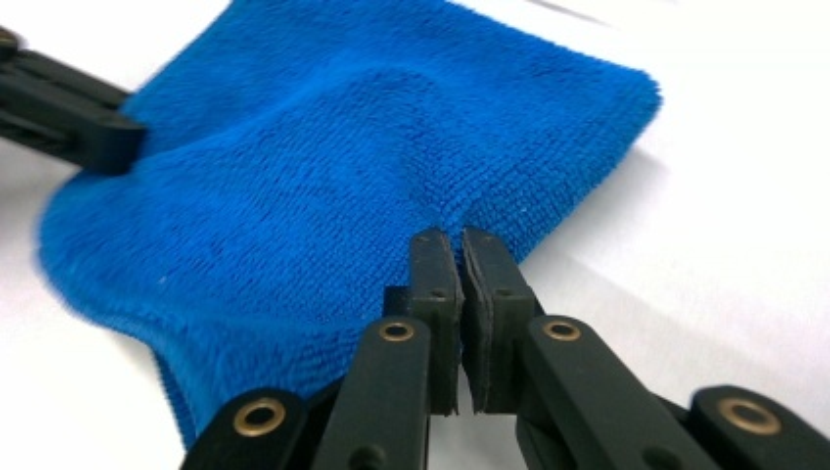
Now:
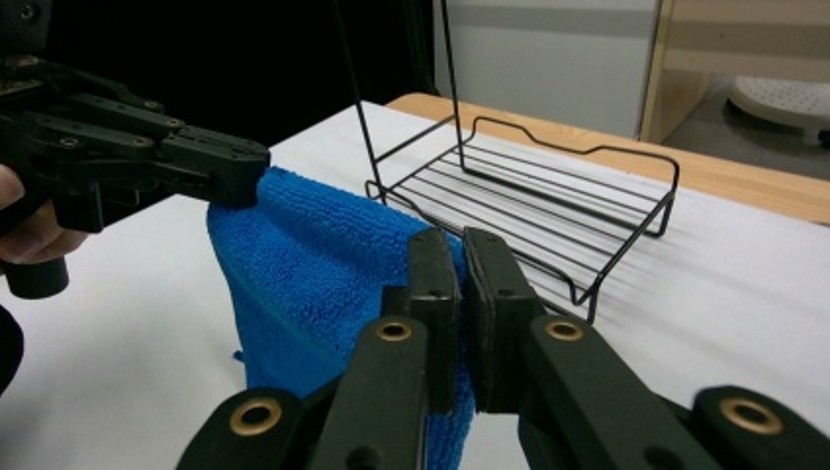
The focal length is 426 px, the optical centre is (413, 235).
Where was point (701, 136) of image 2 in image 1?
out of view
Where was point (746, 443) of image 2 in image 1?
on the gripper
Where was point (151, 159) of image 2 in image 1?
moved
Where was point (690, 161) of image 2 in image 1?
out of view
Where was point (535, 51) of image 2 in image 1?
out of view
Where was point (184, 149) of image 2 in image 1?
moved
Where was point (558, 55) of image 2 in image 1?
out of view
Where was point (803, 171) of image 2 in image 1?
out of view
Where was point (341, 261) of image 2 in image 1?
moved
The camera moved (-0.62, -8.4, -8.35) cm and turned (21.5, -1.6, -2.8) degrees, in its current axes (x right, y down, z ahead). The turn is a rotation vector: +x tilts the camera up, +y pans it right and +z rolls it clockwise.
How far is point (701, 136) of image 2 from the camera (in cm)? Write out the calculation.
Match in image 1: out of view, so can't triangulate
Depth by eye: about 150.2 cm
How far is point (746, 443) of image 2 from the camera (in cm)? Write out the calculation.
Match in image 1: it moves with the camera, so can't triangulate
Depth by eye: about 5.0 cm
